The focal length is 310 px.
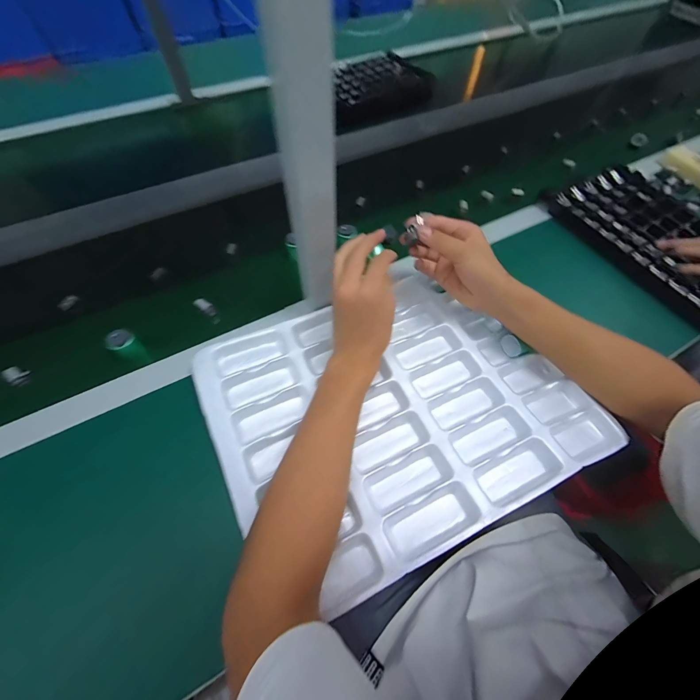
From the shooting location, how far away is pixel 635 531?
33.22 inches

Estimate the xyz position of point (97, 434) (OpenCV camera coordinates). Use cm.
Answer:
(-37.9, 12.7, 46.4)

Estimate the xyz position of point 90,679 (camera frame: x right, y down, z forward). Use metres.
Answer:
(-0.291, 0.368, 0.345)

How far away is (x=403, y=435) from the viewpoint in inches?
14.84

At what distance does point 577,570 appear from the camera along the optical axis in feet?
1.303

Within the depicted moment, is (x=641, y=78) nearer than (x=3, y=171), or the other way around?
(x=3, y=171)

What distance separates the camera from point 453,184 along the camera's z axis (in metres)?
0.620

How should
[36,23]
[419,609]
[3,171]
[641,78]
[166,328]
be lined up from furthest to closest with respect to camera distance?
[36,23]
[641,78]
[3,171]
[166,328]
[419,609]

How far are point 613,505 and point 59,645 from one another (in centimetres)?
119.3

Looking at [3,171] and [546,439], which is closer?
[546,439]

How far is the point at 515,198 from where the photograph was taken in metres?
0.598

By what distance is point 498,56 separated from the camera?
1.316 meters

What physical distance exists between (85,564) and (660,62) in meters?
1.914

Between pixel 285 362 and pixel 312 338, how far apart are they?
0.060 metres

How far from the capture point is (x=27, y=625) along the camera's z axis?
0.309 meters

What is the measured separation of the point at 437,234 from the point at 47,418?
0.510 m

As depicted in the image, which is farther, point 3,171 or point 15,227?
point 3,171

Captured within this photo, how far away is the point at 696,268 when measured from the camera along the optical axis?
0.455m

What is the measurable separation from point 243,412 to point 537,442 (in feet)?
1.106

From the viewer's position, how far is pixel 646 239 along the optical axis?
1.689ft

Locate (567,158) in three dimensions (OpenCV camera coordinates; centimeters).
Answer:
(46.3, -40.7, 65.7)

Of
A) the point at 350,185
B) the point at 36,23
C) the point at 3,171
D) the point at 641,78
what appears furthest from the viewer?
the point at 36,23

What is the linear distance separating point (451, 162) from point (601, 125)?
0.460 meters
